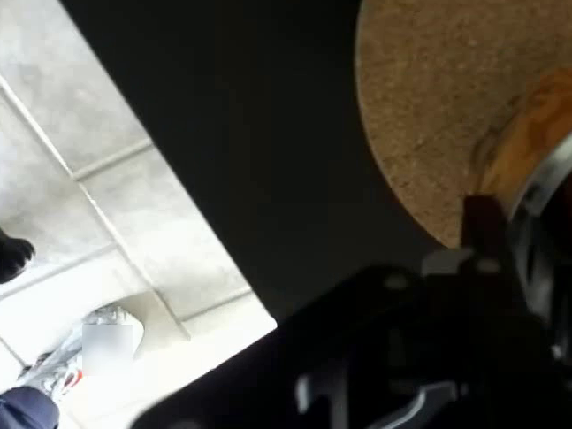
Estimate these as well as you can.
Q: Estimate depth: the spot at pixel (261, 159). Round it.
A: 0.24 metres.
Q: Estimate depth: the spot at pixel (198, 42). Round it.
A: 0.23 metres.
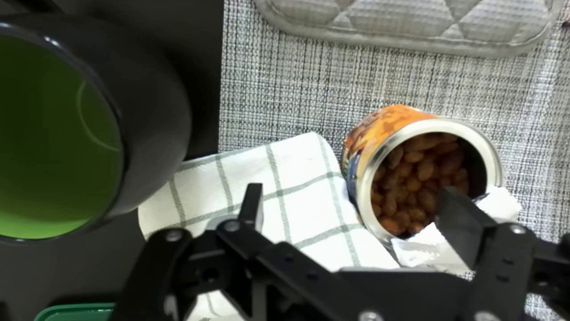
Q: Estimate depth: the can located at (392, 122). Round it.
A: 0.20 metres.
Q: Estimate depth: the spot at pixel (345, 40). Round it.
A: 0.22 metres.
